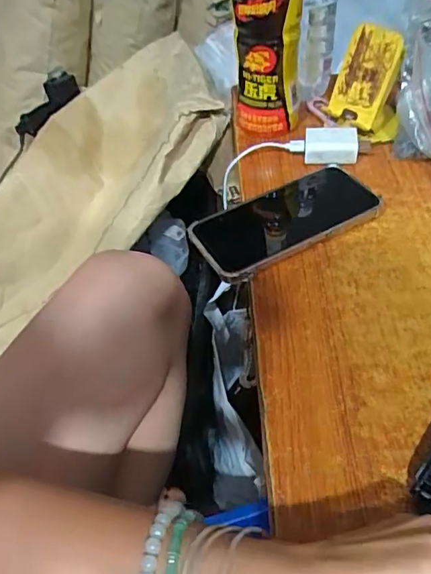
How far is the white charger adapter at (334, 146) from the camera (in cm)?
50.5
